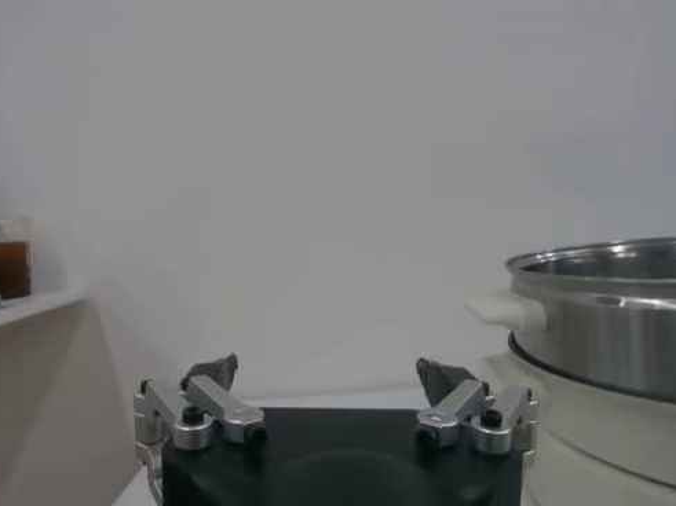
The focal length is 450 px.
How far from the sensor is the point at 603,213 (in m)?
0.708

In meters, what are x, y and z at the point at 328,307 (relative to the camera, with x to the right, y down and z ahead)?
(-0.017, 0.087, 0.730)

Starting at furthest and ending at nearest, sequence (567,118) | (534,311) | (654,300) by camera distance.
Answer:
1. (567,118)
2. (534,311)
3. (654,300)

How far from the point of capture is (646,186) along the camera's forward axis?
692 millimetres

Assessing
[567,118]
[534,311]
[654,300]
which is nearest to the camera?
[654,300]

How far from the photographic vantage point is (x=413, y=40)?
2.257 feet

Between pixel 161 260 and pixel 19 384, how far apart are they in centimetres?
34.5

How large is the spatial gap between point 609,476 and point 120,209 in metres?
0.710

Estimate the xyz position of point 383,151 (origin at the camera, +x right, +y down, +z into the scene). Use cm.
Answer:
(6.8, -15.6, 70.5)

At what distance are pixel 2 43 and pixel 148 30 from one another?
242 millimetres

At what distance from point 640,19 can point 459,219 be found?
0.386m

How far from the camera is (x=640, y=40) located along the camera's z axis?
68.5 cm

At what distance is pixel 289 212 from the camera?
2.348ft

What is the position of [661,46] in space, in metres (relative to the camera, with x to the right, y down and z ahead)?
(0.471, -0.302, 0.685)

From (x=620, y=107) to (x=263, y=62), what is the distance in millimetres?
539

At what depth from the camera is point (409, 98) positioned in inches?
27.41

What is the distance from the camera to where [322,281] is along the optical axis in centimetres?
72.6

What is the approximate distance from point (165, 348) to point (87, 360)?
0.143m

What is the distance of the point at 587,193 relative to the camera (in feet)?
2.315

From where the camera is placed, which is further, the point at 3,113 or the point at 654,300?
the point at 3,113

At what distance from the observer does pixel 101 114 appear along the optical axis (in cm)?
70.2

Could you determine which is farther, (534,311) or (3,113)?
(3,113)
